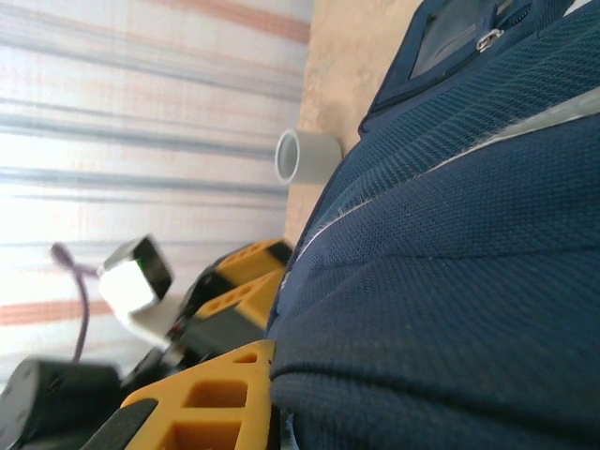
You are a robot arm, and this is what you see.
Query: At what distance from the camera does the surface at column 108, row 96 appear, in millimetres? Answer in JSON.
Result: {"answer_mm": 560}
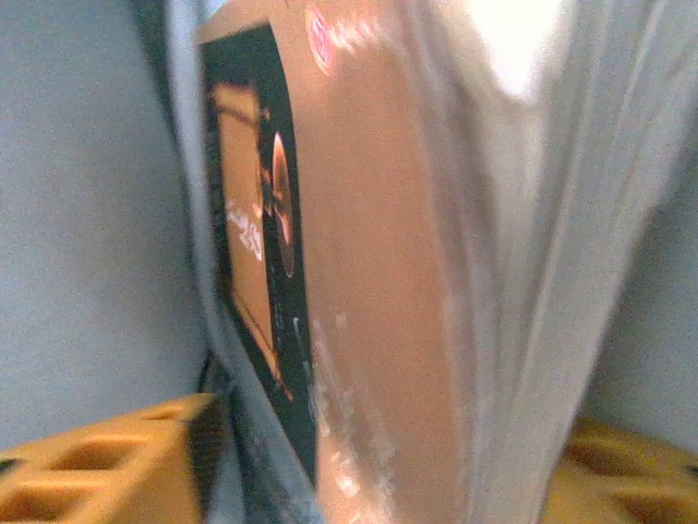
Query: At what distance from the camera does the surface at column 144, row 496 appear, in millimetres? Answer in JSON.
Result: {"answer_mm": 62}
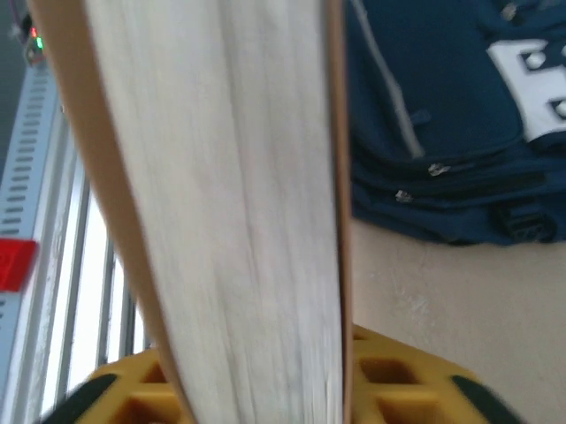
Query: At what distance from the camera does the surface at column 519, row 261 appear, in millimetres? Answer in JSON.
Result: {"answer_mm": 312}
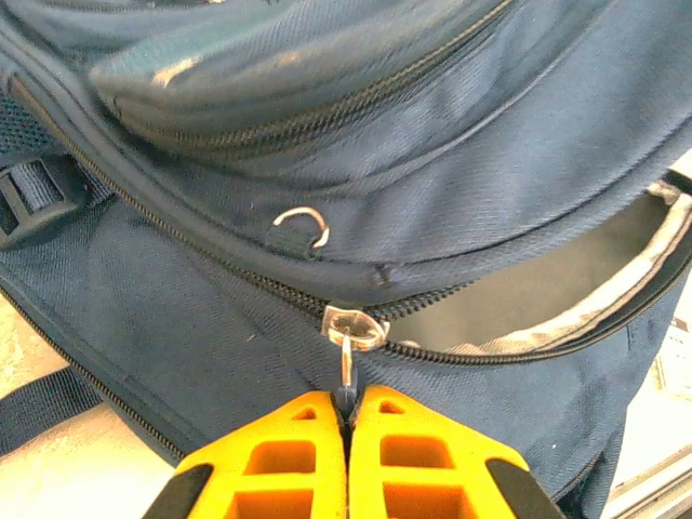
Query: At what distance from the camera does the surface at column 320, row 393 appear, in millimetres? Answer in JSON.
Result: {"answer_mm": 89}
